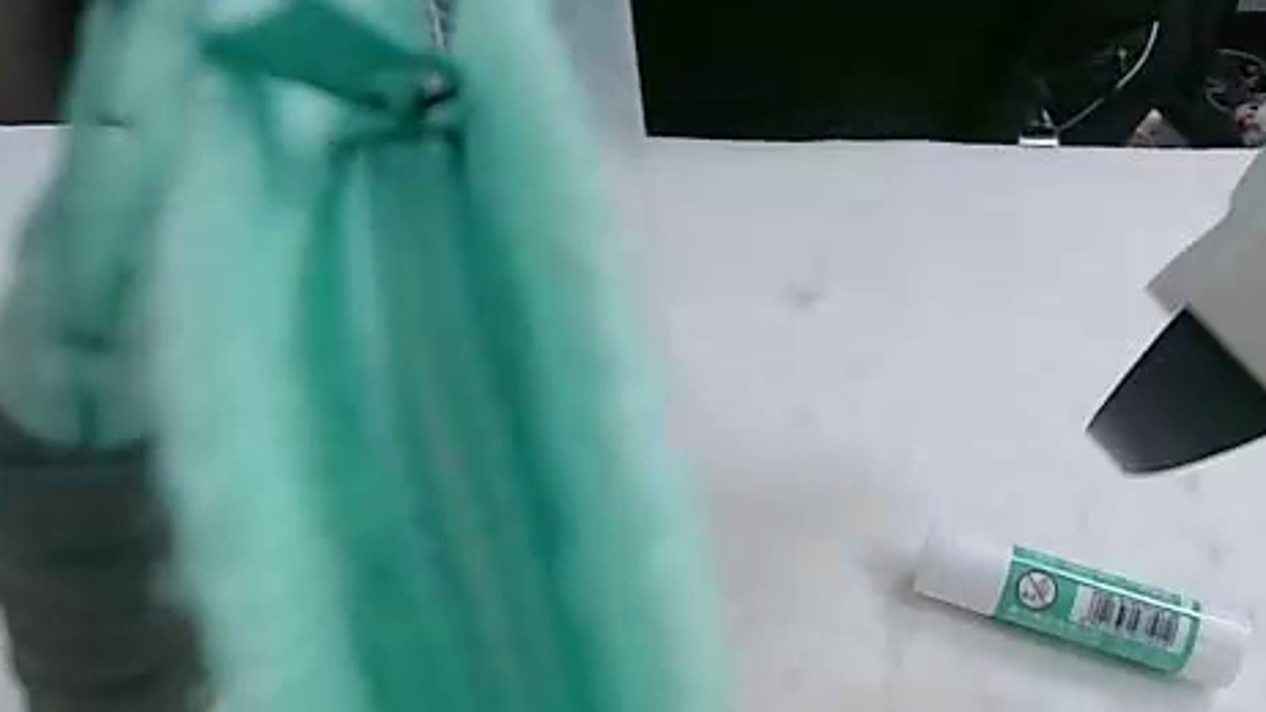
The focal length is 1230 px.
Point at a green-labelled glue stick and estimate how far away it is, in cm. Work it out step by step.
Position in the image: (1165, 633)
Edges: (1070, 642), (1093, 571)
Span in the image = sqrt((1093 - 1070)**2 + (642 - 571)**2) = 75 px
True span ~ 1.9 cm
Depth = focal length * true span / span in the image = 1230 * 1.9 / 75 = 31.2 cm
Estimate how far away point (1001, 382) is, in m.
0.41
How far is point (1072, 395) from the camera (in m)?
0.41
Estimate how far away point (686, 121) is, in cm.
67.5
